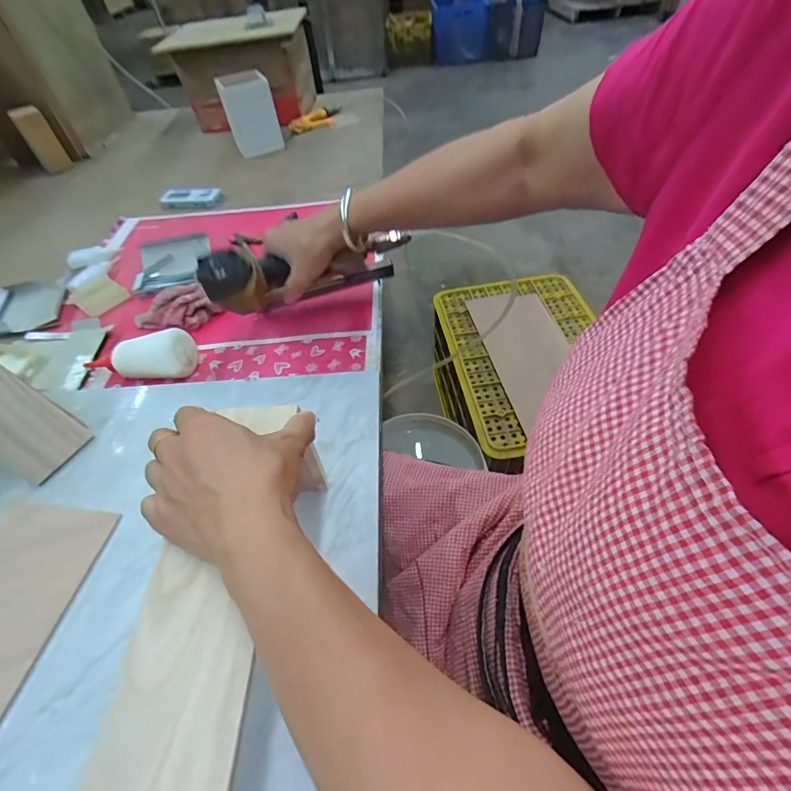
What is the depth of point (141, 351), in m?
0.55
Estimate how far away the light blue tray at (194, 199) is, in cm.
92.8
